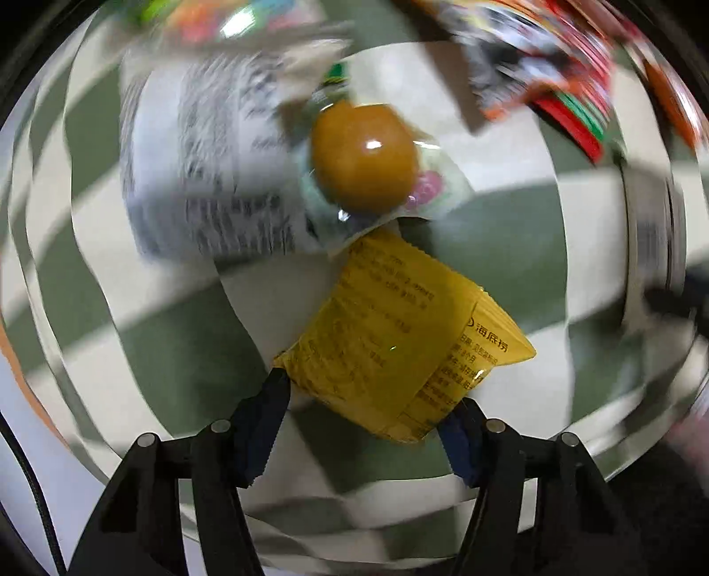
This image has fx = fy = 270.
Of the two, the spot at <495, 325> and the spot at <321, 511>, which one is farther back? -> The spot at <321, 511>.
the depth at the spot at <457, 430>? [millimeters] -> 76 mm.
Please tell me the depth of the spot at <134, 371> as seen from the camera. [millimeters] -> 100 mm.
closest to cam between the spot at <404, 345> and the spot at <396, 496>? -> The spot at <404, 345>.
How far off is the spot at <134, 371> from the spot at <404, 345>? [millimeters] -> 131 mm.
In the actual world, the spot at <321, 511> is how far from the spot at <404, 458>? [millimeters] -> 61 mm.
please estimate depth for the spot at <404, 458>
[millimeters] -> 111 mm.
Calculate the distance from the spot at <495, 325> to the spot at <457, 430>. [millimeters] -> 35 mm.
